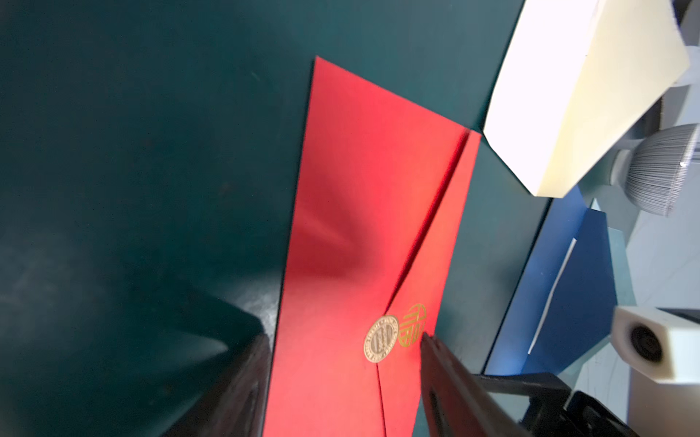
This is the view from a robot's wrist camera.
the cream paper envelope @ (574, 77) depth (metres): 0.206
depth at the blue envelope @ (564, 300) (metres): 0.281
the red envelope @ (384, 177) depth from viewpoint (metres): 0.112
